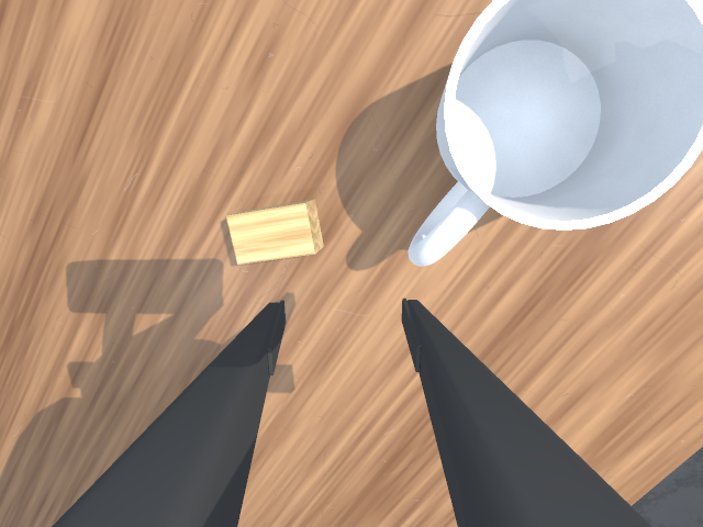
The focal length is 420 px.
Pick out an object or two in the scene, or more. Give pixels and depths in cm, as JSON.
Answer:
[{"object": "mug", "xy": [567, 114], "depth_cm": 18.9}, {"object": "block", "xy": [276, 232], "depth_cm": 20.9}]

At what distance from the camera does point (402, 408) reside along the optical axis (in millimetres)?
245

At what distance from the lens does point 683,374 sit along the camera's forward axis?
21.4cm

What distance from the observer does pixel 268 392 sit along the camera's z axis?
0.258 meters

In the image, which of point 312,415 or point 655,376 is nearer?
point 655,376

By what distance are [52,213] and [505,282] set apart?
0.267m

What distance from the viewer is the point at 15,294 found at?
271 millimetres

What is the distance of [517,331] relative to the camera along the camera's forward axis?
0.222 meters

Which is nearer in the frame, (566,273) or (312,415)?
(566,273)

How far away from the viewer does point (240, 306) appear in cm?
24.6

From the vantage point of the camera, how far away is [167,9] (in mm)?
211

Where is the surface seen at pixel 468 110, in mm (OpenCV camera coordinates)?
(55, -72, 196)

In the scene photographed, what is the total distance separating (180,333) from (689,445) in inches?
11.55

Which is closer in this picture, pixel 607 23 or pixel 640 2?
pixel 640 2

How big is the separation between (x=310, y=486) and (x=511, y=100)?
255 millimetres

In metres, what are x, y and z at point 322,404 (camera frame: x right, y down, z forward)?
(-0.018, 0.086, 0.253)

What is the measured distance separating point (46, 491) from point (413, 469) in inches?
10.86

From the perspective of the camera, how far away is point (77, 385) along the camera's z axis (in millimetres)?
281
